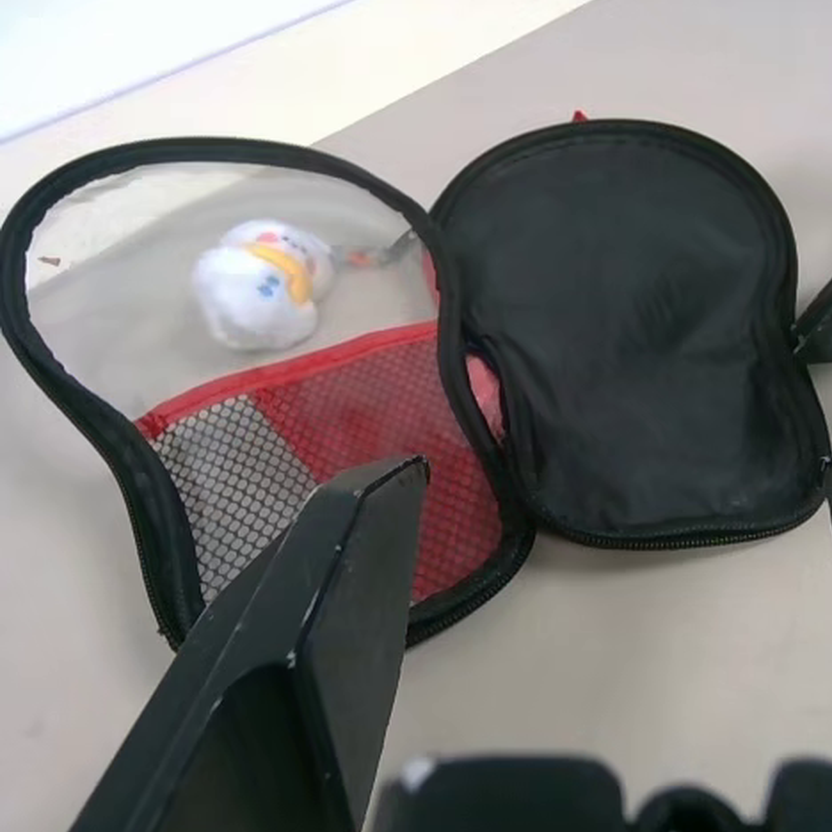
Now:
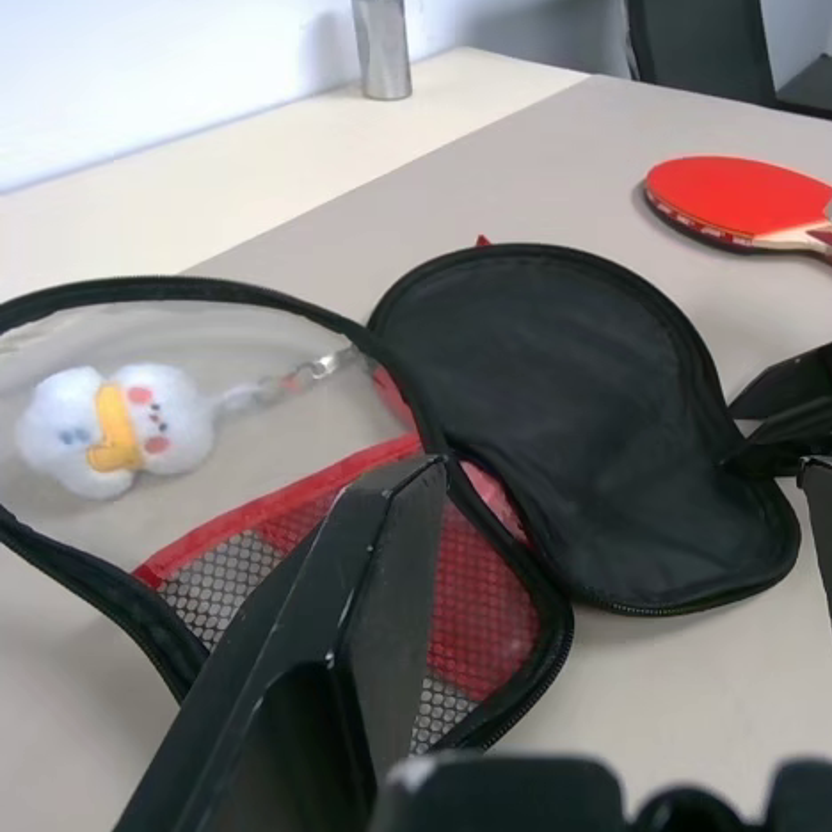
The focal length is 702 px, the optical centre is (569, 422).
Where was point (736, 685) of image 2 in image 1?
out of view
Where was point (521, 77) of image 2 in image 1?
out of view
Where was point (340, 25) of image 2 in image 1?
out of view
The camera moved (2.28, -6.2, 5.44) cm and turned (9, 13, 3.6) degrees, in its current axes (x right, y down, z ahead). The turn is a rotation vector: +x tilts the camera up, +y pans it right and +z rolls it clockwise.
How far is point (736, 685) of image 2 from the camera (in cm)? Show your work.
Match in image 1: out of view, so can't triangulate
Estimated depth ~ 23.4 cm
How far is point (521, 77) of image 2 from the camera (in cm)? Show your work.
Match in image 1: out of view, so can't triangulate
Estimated depth ~ 81.5 cm
